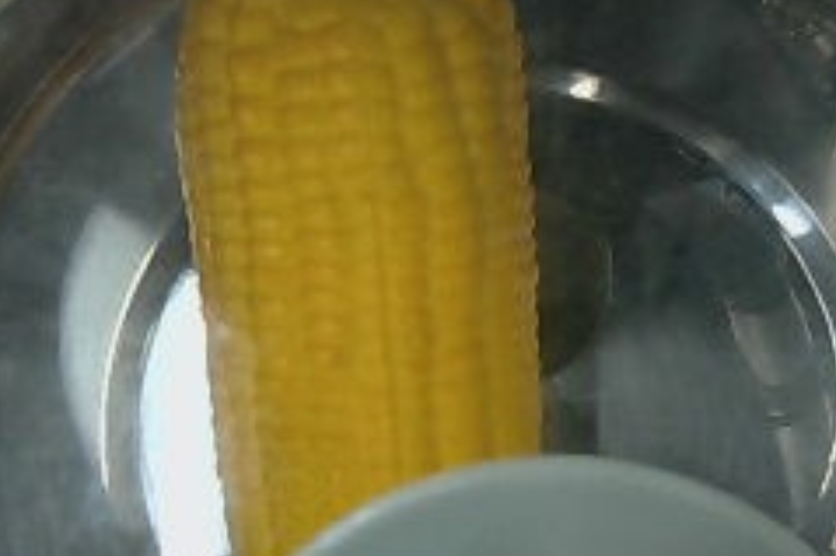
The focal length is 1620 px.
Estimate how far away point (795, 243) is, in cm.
28.3
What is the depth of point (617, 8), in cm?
26.6
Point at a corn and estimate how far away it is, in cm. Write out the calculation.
Pixel: (351, 89)
Edges: (202, 275), (532, 233)
Apparent size = √((532 − 202)² + (275 − 233)²) = 333 px
Physical size ≈ 4.7 cm
Distance = focal length × physical size / apparent size = 1620 × 4.7 / 333 = 22.9 cm
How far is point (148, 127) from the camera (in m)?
0.248
